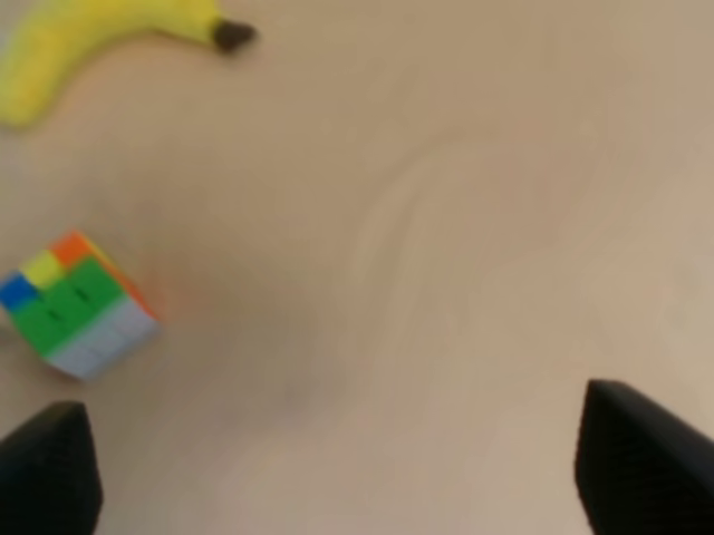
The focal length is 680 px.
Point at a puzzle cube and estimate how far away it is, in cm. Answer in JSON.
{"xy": [73, 307], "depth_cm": 37.5}
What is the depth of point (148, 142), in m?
0.46
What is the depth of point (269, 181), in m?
0.45
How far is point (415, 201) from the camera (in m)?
0.44
